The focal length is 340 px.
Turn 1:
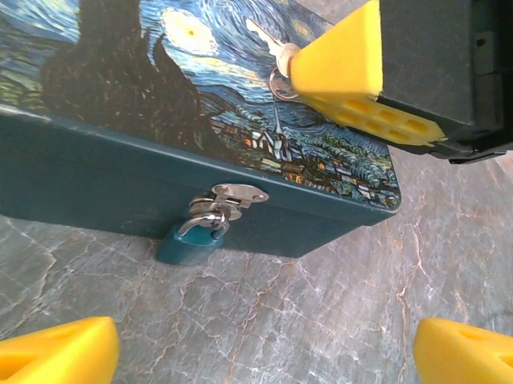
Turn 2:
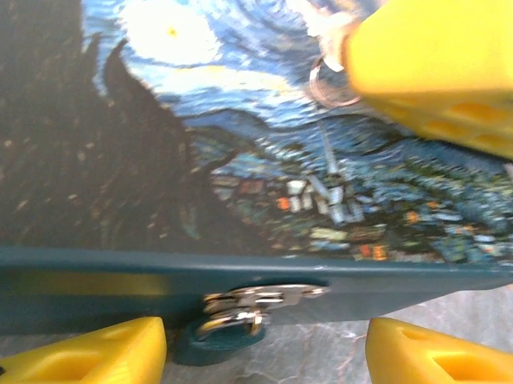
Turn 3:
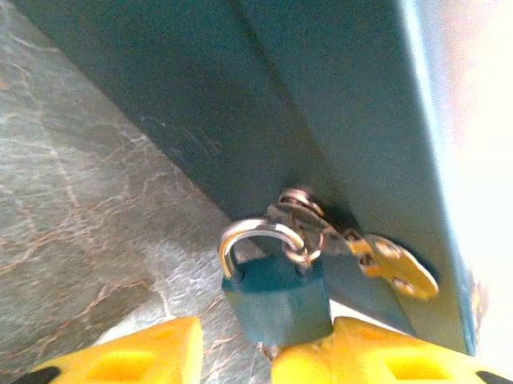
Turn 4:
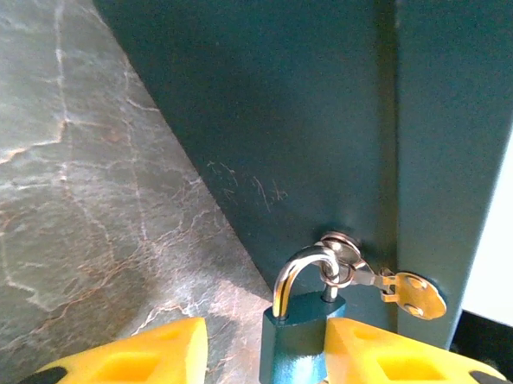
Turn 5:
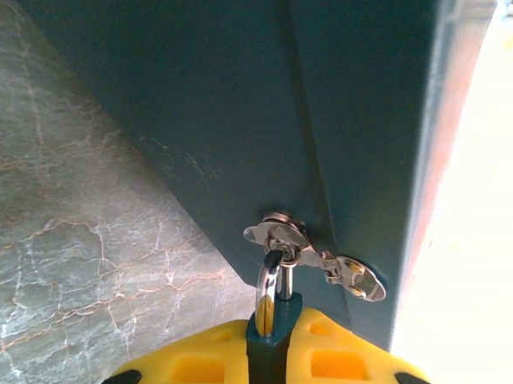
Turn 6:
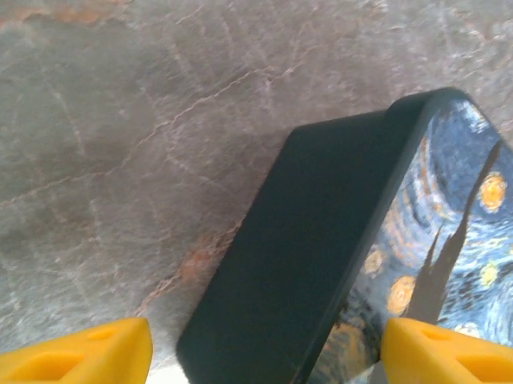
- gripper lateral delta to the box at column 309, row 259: right 1.2cm
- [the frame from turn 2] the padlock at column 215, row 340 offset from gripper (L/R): left 1.4cm
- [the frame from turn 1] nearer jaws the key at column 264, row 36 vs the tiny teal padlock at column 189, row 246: the tiny teal padlock
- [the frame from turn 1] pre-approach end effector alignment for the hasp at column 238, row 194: left 1.0cm, up 2.1cm
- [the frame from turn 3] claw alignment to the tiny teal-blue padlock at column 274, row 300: right 0.2cm, up 2.1cm
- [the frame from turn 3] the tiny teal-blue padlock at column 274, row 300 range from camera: 7.4cm
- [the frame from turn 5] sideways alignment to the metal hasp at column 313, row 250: right 1.1cm
